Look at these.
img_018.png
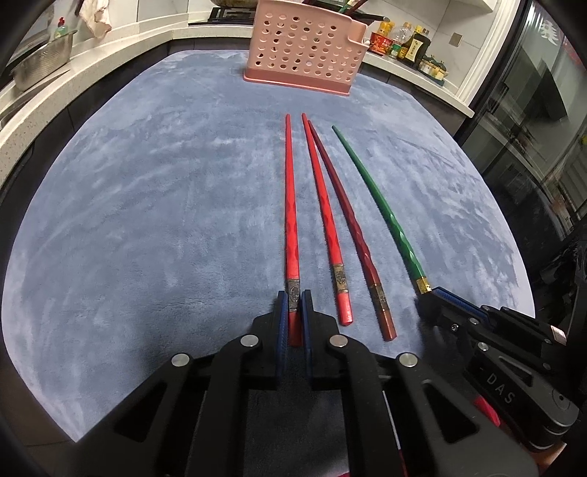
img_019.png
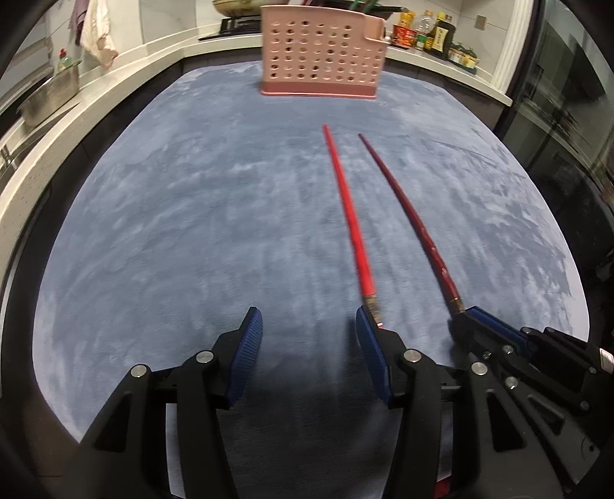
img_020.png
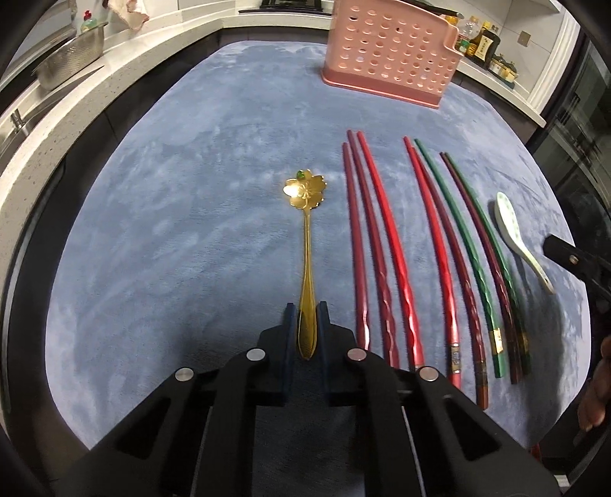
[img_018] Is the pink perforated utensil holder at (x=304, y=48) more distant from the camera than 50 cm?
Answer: No
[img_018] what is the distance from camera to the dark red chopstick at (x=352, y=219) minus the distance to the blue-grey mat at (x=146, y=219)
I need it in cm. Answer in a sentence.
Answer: The dark red chopstick at (x=352, y=219) is more remote from the camera than the blue-grey mat at (x=146, y=219) by 3.5 cm.
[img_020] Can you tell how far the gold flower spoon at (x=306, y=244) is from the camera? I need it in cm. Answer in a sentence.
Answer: The z-distance from the camera to the gold flower spoon at (x=306, y=244) is 14.7 cm.
